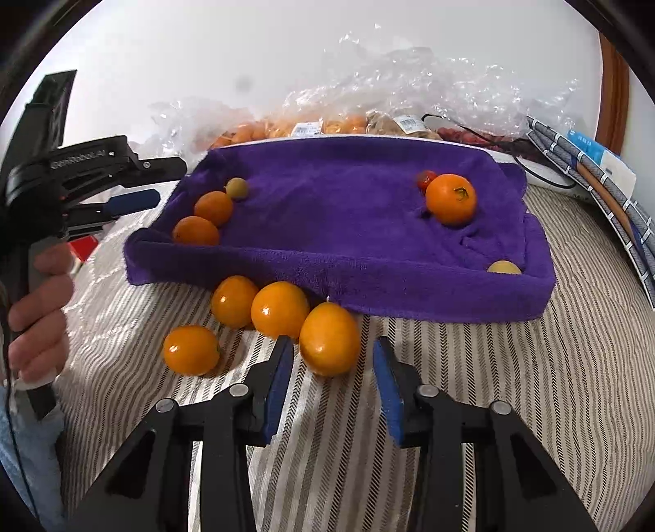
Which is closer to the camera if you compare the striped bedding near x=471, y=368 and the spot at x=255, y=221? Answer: The striped bedding near x=471, y=368.
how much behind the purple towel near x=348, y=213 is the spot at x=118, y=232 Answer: 7.2cm.
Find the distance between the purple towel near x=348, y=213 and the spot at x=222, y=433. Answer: 19.4cm.
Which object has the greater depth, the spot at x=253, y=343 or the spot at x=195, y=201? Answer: The spot at x=195, y=201.
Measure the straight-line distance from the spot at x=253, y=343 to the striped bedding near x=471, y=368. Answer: 13.2cm.
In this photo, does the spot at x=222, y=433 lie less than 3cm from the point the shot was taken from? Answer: No.
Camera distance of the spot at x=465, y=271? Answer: 11.9cm.
